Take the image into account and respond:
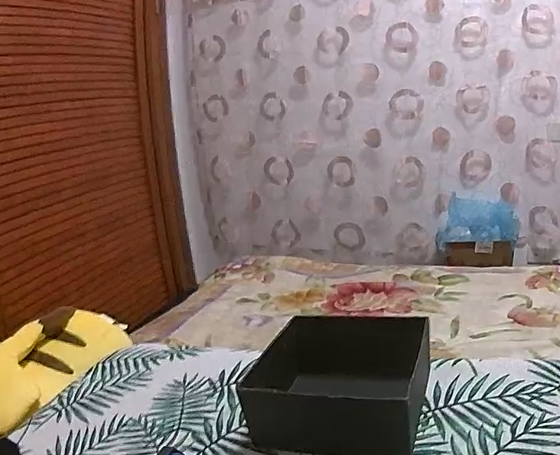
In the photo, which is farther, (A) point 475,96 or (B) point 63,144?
(A) point 475,96

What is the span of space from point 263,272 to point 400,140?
3.272ft

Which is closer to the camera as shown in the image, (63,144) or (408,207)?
(63,144)

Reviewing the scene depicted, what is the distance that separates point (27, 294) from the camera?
3.263 ft

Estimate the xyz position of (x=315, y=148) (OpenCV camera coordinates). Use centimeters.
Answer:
(16.2, -38.4, 227.9)

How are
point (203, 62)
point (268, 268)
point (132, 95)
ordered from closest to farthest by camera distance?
point (132, 95), point (268, 268), point (203, 62)

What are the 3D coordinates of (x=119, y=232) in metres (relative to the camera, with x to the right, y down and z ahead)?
(-0.473, -0.001, 1.336)

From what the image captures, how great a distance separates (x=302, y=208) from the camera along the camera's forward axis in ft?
7.768

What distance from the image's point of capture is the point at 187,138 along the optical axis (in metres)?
2.483

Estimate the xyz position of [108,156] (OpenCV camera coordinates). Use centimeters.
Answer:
(-50.1, -21.9, 129.9)

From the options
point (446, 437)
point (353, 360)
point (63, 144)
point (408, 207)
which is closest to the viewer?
point (446, 437)

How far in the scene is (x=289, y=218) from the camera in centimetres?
240.3

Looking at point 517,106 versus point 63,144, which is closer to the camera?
point 63,144

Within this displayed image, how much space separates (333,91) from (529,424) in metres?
2.059

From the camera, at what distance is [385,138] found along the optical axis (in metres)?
2.157

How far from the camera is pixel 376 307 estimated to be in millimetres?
1274

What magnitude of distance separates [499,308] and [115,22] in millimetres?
1396

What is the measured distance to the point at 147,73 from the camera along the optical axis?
1.437 m

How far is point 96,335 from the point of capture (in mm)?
821

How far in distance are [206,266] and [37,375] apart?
1907 millimetres

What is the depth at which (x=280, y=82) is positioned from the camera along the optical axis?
227.0cm

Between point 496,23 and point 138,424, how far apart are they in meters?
2.137

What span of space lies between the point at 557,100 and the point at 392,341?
6.353 feet
